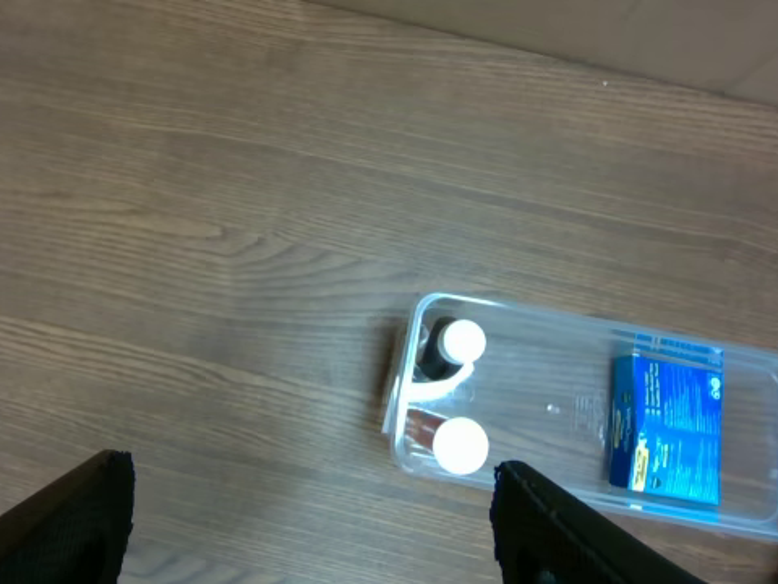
(1) How big is the sideways gap from the hand to the container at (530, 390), and which way? I need it in centimeters.
Solution: About 19.9cm to the right, I think.
(2) Project the fingertip-to-container vector onto the approach axis: how long is it? I need it in centimeters.
Solution: Close to 32.1cm.
